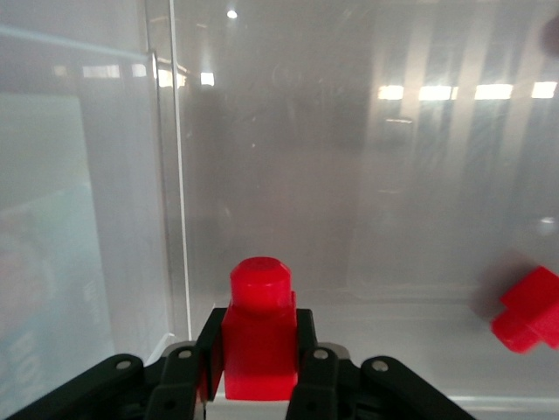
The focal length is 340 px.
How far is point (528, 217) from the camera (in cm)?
22.8
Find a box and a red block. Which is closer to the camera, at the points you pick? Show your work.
Box: pixel (367, 175), depth ≈ 21.8 cm
Red block: pixel (259, 336), depth ≈ 13.7 cm
Compare the depths: 13.7 < 21.8
Closer: red block
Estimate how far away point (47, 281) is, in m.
0.174
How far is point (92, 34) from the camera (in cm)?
19.0
